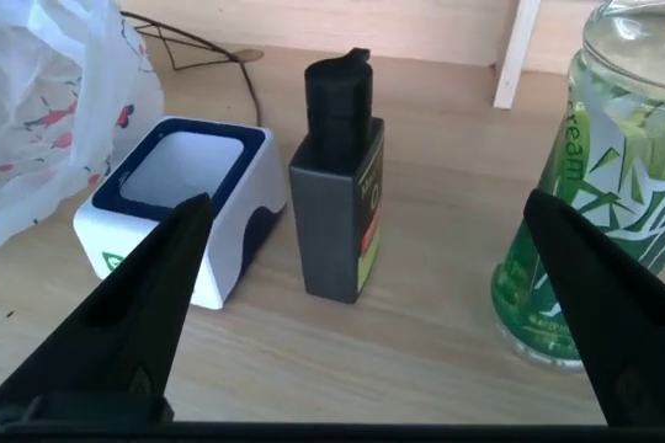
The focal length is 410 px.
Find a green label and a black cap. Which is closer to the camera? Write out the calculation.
Green label: at (621, 211), depth ≈ 14.3 cm
Black cap: at (339, 103), depth ≈ 17.4 cm
Compare the depths: 14.3 < 17.4
Closer to the camera: green label
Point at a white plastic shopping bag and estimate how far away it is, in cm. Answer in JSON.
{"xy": [24, 111], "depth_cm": 45.8}
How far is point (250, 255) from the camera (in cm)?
26.9
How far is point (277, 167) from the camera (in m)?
0.286
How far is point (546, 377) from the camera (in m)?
0.224
